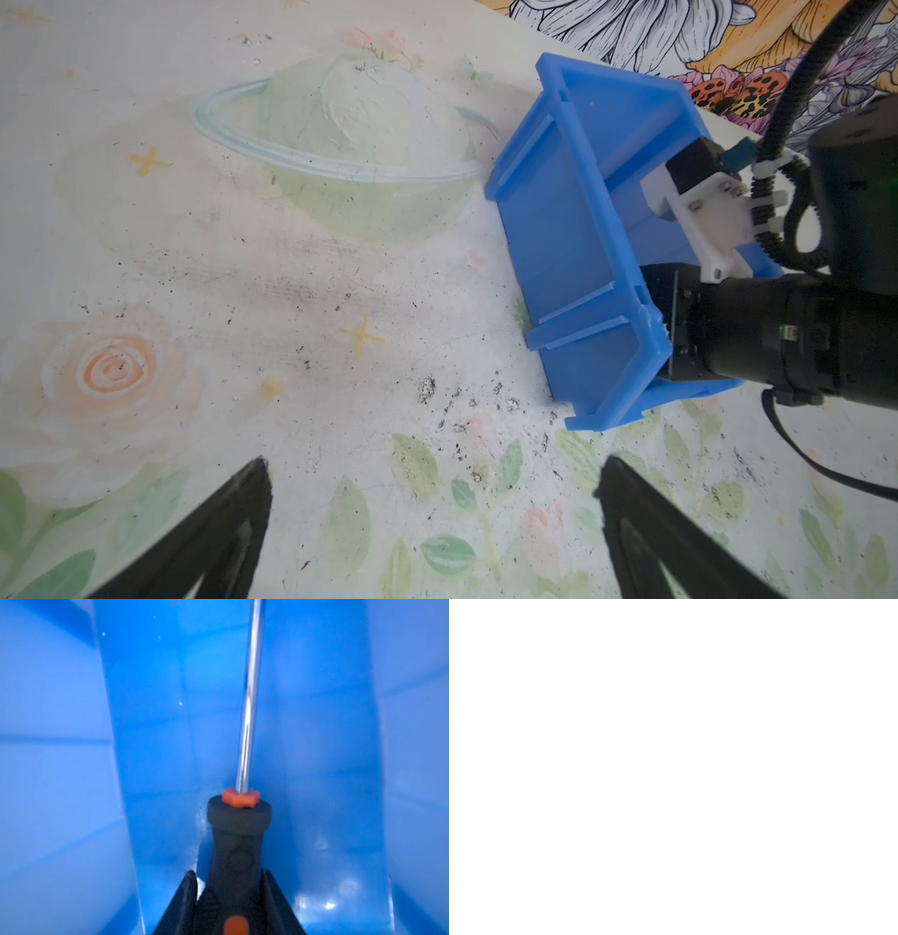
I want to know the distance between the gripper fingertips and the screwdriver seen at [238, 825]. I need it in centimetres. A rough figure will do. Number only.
3
